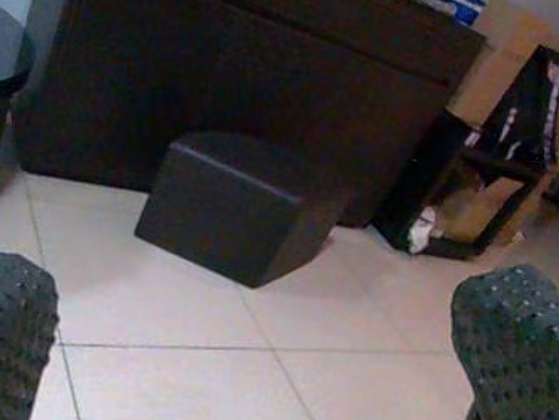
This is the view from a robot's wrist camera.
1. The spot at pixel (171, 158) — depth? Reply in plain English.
The distance between the lens and the spot at pixel (171, 158) is 1504 mm.
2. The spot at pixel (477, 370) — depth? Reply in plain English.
The distance between the lens and the spot at pixel (477, 370) is 101 mm.
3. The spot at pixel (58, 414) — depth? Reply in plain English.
The distance between the lens and the spot at pixel (58, 414) is 1040 mm.
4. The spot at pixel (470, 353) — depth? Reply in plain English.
The distance between the lens and the spot at pixel (470, 353) is 103 mm.
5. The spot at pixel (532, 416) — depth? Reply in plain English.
The distance between the lens and the spot at pixel (532, 416) is 84 mm.
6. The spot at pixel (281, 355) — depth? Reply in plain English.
The distance between the lens and the spot at pixel (281, 355) is 1489 mm.
